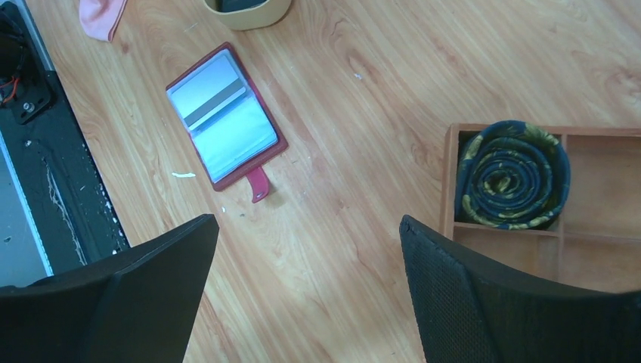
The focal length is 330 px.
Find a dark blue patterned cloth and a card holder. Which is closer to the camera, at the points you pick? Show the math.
Dark blue patterned cloth: pixel (512, 173), depth ~ 27.8 cm
Card holder: pixel (217, 101), depth ~ 38.8 cm
Comparison: 27.8 < 38.8
Answer: dark blue patterned cloth
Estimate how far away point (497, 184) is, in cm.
28.3
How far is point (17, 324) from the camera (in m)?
0.053
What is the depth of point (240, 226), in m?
0.379
